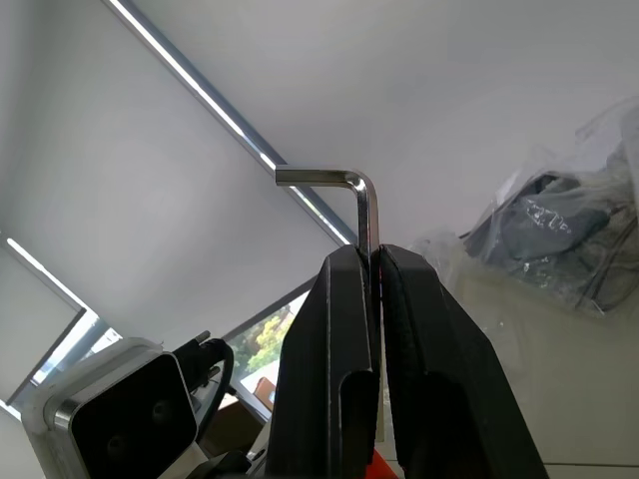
Input: Find the difference in distance from the camera, the surface at (137, 356) versus the surface at (514, 411).
Output: Roughly 3.3 inches.
Input: Quick one: the surface at (355, 249) nearer the lens than the surface at (438, 314)?
Output: Nope.
Input: What depth would a depth sensor at the camera report for the loose hex key at (364, 212)?
Output: Roughly 3.9 inches.
Input: If I'm looking through this camera, how far away is the surface at (510, 218)?
Output: Roughly 19.8 inches.
